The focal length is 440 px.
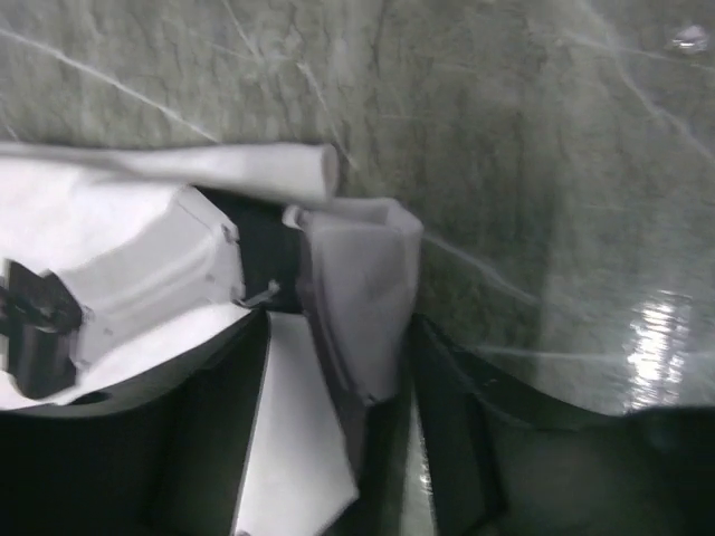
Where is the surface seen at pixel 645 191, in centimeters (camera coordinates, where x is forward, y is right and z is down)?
(12.4, 8.3, -2.3)

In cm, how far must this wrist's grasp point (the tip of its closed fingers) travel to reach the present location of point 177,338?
6.9

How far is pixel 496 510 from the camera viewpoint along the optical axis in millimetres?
67

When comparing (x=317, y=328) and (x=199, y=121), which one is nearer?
(x=317, y=328)

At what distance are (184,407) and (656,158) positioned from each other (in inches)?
5.36

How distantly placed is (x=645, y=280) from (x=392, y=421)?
0.313 ft

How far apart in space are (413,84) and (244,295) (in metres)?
0.094

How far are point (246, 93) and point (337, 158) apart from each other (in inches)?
1.92

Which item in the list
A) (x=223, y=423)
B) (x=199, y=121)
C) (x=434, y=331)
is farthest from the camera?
(x=199, y=121)

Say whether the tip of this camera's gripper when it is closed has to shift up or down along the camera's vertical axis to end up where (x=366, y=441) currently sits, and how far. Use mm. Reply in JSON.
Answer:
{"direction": "down", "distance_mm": 46}

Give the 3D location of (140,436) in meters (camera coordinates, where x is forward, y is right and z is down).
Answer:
(0.064, -0.032, 0.025)

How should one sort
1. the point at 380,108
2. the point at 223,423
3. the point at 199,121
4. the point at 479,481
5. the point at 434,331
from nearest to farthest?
the point at 479,481 → the point at 223,423 → the point at 434,331 → the point at 380,108 → the point at 199,121

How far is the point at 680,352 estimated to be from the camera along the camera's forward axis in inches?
4.91

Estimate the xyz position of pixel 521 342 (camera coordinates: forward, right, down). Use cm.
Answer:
(14.2, 5.4, 2.3)

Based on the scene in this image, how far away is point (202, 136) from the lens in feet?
0.601

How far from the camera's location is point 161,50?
18.7cm

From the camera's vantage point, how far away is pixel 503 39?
134 mm

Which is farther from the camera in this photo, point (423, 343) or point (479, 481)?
point (423, 343)

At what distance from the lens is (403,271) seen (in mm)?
136

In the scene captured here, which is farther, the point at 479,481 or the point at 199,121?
the point at 199,121

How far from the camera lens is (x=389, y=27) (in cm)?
14.7

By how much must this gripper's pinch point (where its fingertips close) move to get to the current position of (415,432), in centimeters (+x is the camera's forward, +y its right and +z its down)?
(1.1, 2.8, 4.2)

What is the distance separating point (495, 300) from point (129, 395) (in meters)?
0.110

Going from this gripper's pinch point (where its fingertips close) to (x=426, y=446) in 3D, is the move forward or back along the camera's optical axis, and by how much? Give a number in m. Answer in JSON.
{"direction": "back", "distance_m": 0.028}

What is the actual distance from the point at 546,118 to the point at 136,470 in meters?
0.136

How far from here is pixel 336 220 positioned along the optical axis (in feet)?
0.447

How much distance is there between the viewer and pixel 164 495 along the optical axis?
0.073 meters
